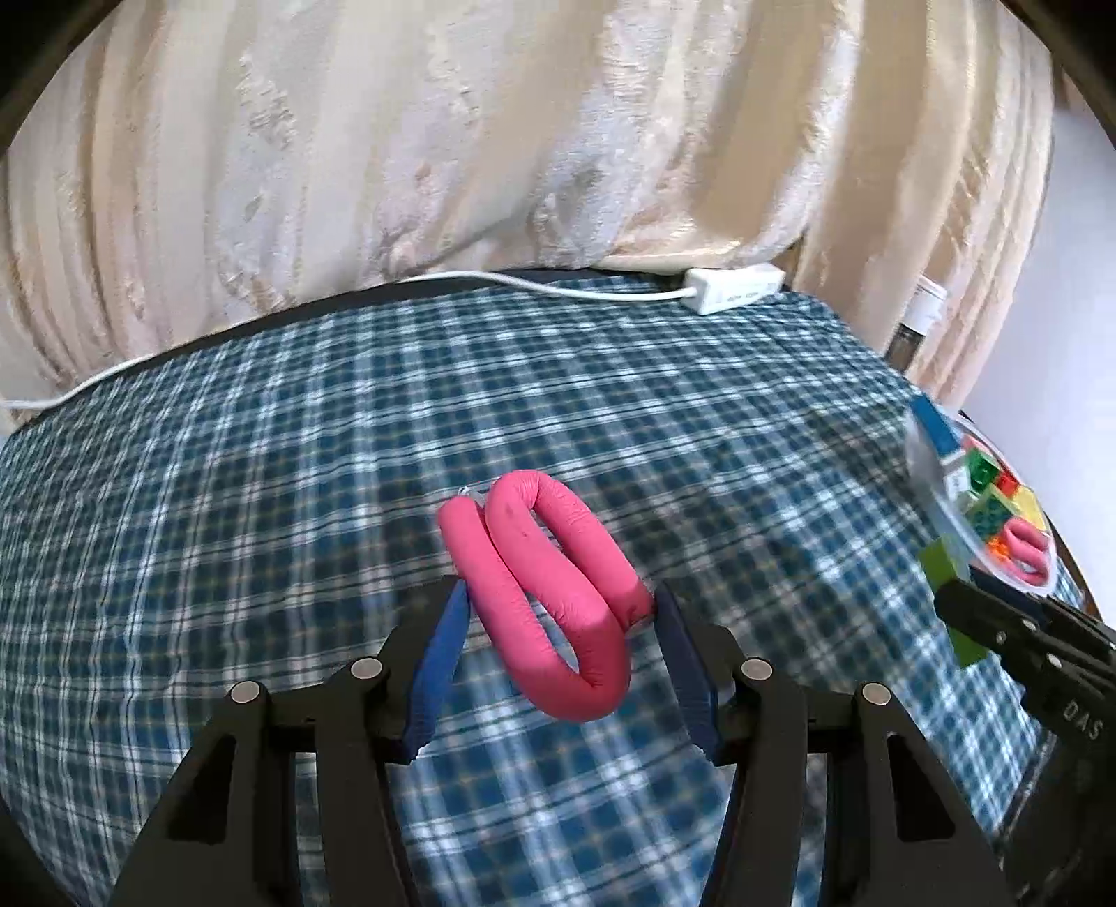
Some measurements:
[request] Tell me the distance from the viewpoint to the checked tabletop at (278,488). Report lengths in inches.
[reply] 8 inches
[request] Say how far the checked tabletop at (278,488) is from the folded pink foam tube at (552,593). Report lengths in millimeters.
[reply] 190 millimeters
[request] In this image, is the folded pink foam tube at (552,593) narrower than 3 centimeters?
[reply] Nope
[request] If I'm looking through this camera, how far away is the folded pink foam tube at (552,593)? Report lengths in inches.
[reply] 4 inches
